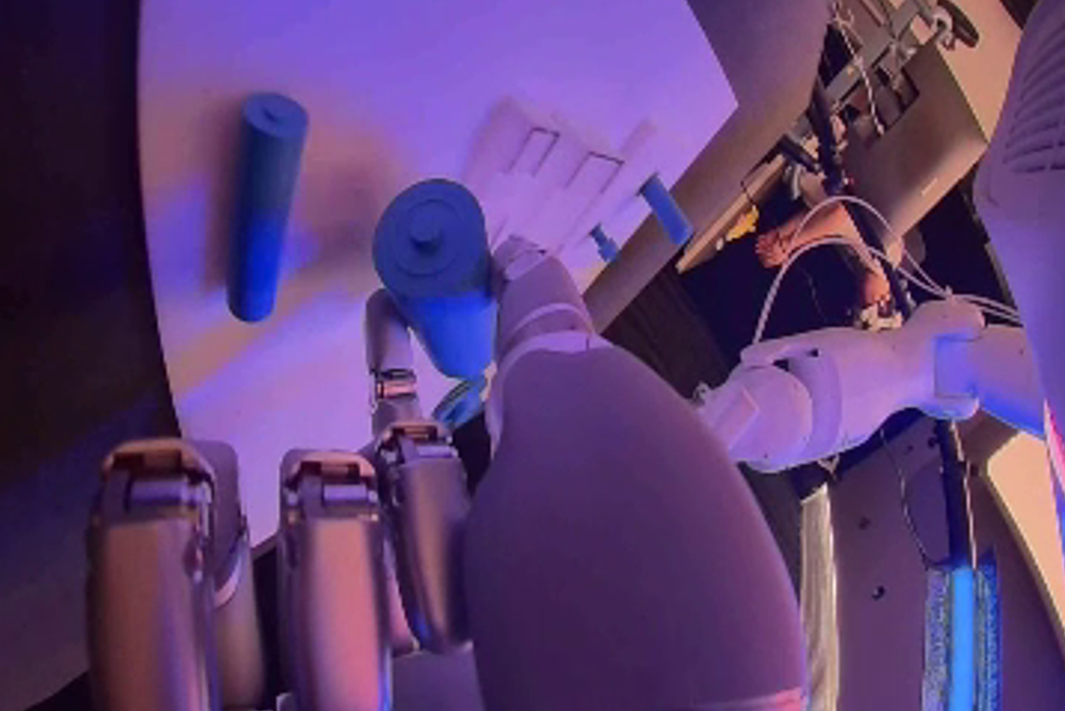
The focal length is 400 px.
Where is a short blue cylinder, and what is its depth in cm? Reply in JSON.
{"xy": [275, 129], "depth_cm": 6.5}
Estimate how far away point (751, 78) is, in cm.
23.4
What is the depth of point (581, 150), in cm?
14.0
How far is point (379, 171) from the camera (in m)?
0.11
